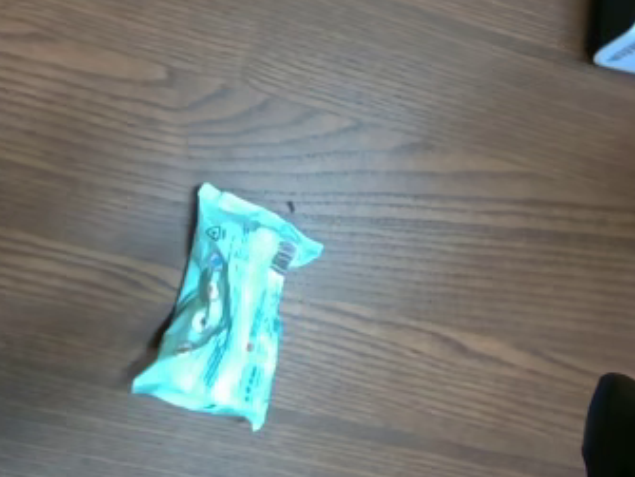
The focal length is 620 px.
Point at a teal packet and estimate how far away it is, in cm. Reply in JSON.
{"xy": [208, 375], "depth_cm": 34.8}
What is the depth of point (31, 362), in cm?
36.2
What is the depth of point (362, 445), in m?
0.39
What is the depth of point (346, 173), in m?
0.41
